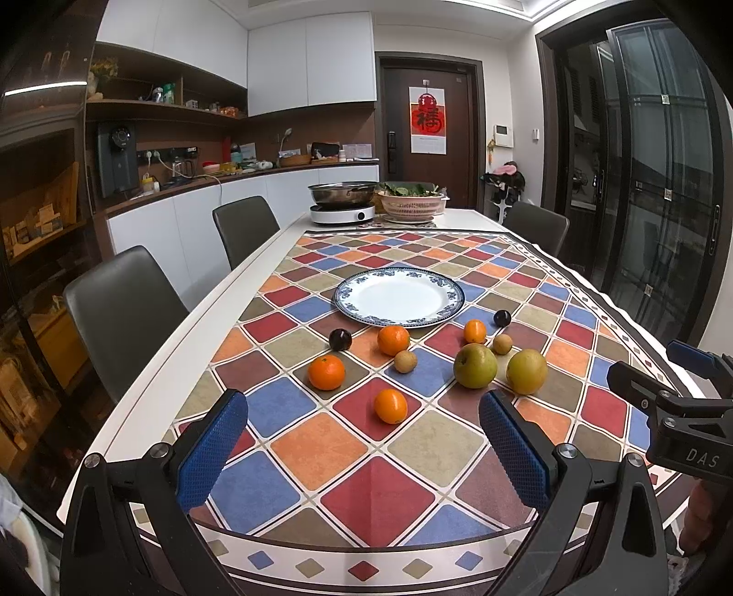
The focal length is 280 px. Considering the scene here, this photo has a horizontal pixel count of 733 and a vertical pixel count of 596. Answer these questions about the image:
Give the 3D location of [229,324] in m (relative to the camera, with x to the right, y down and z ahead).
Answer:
(-0.219, 0.021, 0.425)

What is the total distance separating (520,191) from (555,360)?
2.209 m

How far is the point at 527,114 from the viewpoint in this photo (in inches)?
62.63

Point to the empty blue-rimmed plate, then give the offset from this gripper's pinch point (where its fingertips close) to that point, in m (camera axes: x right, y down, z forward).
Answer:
(399,298), offset (0.060, -0.057, 0.341)

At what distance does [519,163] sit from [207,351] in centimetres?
259.2

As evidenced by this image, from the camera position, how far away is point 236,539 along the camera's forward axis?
14.8 centimetres

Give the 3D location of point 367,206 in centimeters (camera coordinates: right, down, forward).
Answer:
(1.6, -39.2, 99.7)

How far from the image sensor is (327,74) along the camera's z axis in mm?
1534

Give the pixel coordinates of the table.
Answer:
(193,349)

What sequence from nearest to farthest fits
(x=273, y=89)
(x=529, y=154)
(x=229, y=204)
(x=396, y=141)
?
(x=229, y=204) < (x=273, y=89) < (x=529, y=154) < (x=396, y=141)

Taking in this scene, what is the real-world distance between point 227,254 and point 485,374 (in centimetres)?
90.8

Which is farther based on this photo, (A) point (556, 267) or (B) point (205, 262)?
(B) point (205, 262)

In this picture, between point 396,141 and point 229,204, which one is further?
point 396,141

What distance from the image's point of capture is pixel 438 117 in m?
2.060

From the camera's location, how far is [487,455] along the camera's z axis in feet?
0.698

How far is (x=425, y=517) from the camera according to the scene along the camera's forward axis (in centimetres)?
17.0

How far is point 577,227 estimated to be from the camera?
168.3cm

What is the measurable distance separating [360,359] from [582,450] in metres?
0.280

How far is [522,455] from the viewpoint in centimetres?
6.8
